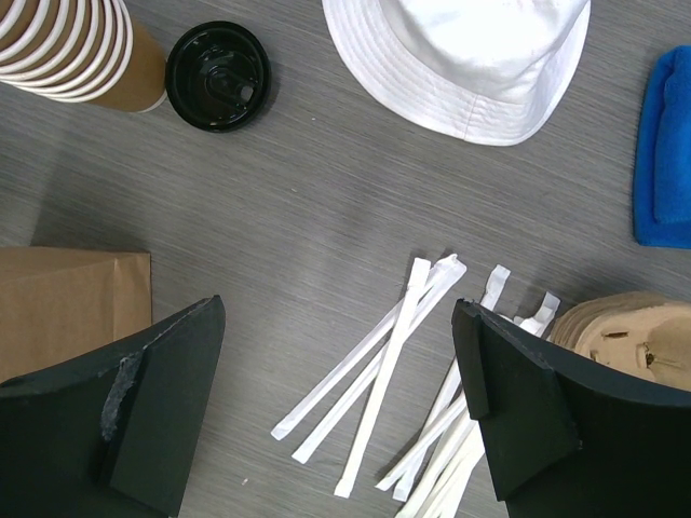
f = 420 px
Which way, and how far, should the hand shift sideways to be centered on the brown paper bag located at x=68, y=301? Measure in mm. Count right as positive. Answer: -177
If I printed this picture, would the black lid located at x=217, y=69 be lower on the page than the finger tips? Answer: no
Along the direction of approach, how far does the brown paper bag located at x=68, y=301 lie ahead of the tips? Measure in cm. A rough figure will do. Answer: 7
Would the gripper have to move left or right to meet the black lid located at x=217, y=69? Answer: left
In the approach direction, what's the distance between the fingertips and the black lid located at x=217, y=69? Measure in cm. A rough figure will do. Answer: 28
